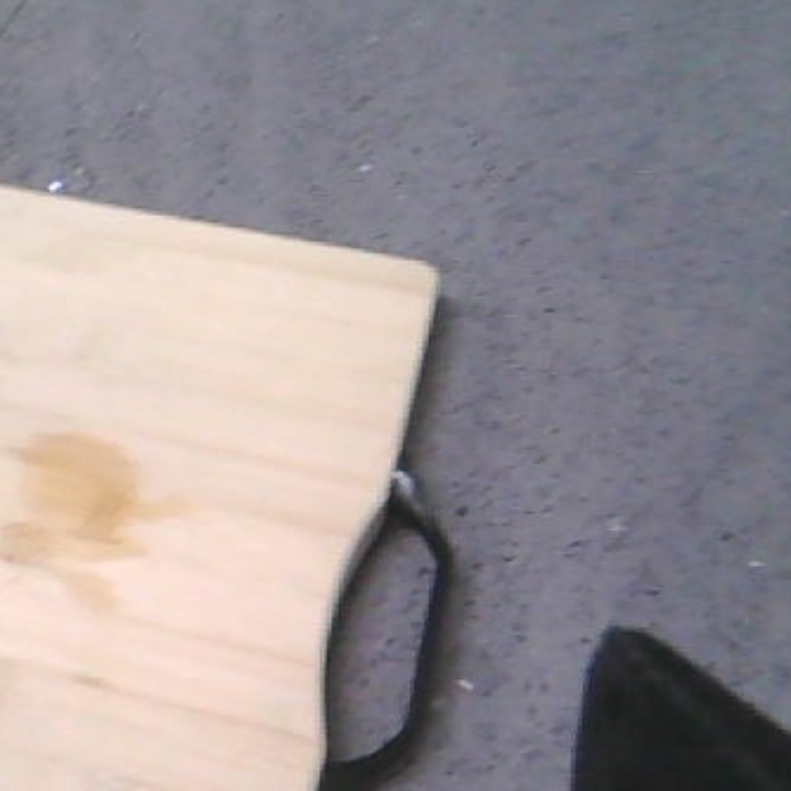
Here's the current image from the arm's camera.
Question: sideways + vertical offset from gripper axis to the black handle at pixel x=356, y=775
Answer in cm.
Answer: right by 2.7 cm and down by 10.7 cm

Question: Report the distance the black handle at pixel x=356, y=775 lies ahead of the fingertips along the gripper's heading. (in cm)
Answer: approximately 12.7 cm

